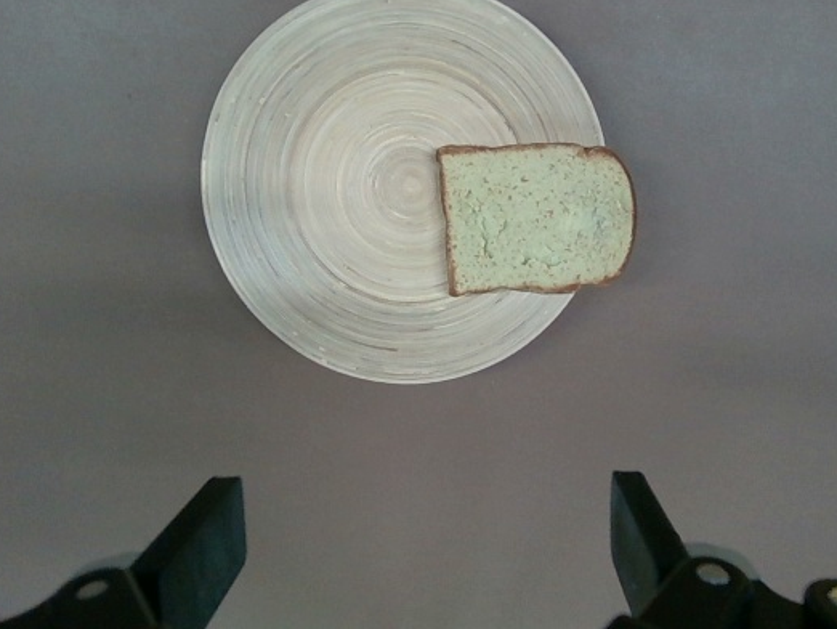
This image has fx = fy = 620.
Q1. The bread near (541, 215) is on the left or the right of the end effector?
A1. right

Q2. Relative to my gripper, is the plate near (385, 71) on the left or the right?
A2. left

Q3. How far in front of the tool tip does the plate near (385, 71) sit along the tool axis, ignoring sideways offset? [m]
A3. about 0.316m

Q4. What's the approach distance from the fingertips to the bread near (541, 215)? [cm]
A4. about 29.9cm

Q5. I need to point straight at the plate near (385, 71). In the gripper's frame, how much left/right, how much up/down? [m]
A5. left by 0.053m, up by 0.169m

